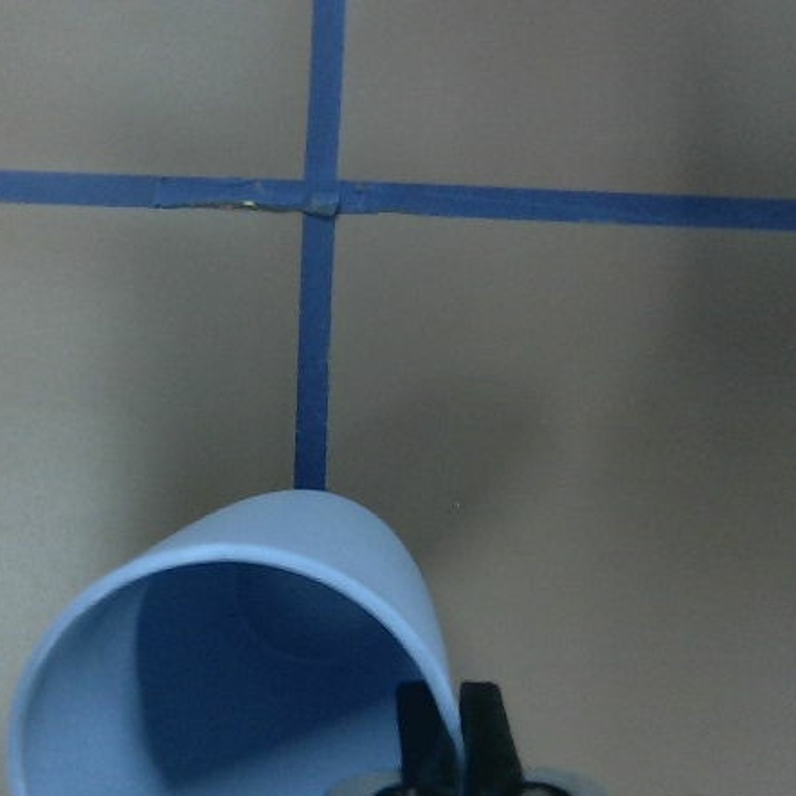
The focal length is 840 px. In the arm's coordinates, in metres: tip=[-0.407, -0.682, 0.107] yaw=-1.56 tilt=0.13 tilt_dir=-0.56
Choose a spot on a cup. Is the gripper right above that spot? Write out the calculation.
Cup: pixel (220, 676)
Going straight down, the gripper lands at: (403, 614)
Gap right in the picture ≈ -0.052 m
Gap up in the picture ≈ -0.005 m
Picture right, in the arm's axes = (cos(yaw), sin(yaw)) = (cos(-1.56), sin(-1.56)) = (0.011, -1.000)
Picture up, in the arm's axes = (-sin(yaw), cos(yaw)) = (1.000, 0.011)
Move = gap right * picture right + gap up * picture up = -0.052 * (0.011, -1.000) + (-0.005) * (1.000, 0.011) = (-0.006, 0.052) m
Target = tip + move = (-0.407, -0.682) + (-0.006, 0.052) = (-0.413, -0.630) m
Distance to move = sqrt((-0.006)^2 + 0.052^2) = 0.052 m
Lined up (within 0.02 m)? 0.052 >= 0.02, so no
